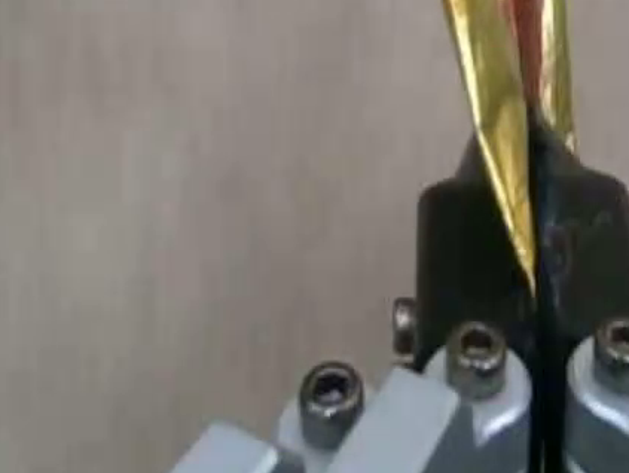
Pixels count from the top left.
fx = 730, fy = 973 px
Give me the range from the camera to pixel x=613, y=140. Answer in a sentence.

Pixel x=613, y=140 has a depth from the camera of 34.1 centimetres.

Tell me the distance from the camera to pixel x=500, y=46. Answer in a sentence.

The distance between the lens and pixel x=500, y=46 is 10.7 centimetres.

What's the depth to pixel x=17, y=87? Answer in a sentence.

From the viewpoint of this photo, pixel x=17, y=87 is 30.9 centimetres away.

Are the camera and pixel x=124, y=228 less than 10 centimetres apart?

No.

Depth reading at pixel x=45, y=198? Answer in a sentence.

The distance from the camera to pixel x=45, y=198 is 29.1 centimetres.

